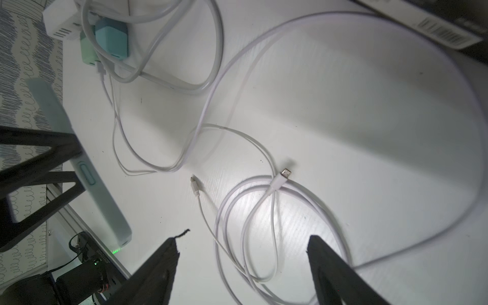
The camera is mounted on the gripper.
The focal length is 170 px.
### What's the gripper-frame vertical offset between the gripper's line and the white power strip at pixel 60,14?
Up by 5.9 in

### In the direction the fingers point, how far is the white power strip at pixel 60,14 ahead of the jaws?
About 11.1 in

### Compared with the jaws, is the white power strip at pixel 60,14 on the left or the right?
Left

